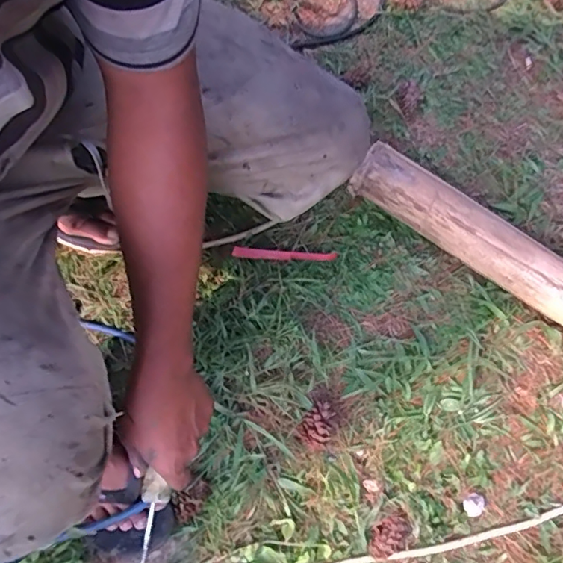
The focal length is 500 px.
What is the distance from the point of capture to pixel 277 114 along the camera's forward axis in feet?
1.752

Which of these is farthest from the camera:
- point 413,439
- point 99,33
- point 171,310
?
point 413,439

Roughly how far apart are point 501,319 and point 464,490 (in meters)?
0.252

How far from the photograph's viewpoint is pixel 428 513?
0.678 metres

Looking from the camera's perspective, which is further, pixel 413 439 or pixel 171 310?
pixel 413 439

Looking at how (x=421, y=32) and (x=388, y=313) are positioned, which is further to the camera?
(x=421, y=32)

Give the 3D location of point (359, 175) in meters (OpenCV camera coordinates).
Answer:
(0.117, -0.160, 0.753)

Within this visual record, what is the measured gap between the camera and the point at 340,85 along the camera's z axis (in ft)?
1.936

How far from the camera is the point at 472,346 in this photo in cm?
74.2

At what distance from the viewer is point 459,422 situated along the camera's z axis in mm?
715

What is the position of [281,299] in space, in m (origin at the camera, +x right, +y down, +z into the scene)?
(0.001, 0.027, 0.737)

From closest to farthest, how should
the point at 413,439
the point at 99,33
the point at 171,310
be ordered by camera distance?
the point at 99,33 < the point at 171,310 < the point at 413,439

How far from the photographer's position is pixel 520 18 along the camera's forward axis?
91.4 cm

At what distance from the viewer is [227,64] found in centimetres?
51.5

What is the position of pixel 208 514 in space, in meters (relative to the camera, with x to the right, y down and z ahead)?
(-0.096, 0.307, 0.662)

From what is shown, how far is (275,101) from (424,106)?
43.2 centimetres

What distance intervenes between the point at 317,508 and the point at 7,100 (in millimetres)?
606

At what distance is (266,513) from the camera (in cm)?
67.0

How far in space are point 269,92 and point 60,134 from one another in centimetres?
21.7

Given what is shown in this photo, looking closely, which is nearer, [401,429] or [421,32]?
[401,429]

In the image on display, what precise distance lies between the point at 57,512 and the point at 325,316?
0.524m

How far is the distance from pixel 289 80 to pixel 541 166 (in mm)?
521

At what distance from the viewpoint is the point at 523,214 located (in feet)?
2.649
